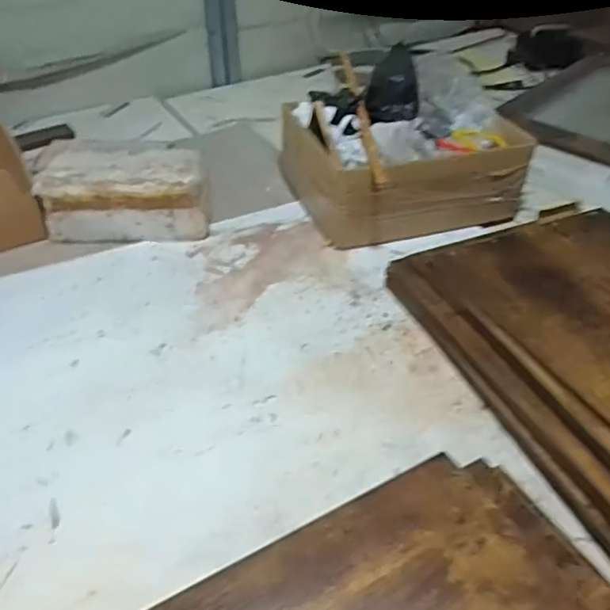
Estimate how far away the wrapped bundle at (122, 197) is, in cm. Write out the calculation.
Edge pixels: (32, 190), (211, 191)
True size ≈ 25.7 cm
Apparent size = √((211 - 32)² + (191 - 190)²) = 179 px
Focal length ≈ 600 px
Depth = focal length · true size / apparent size = 600 · 25.7 / 179 = 86.1 cm
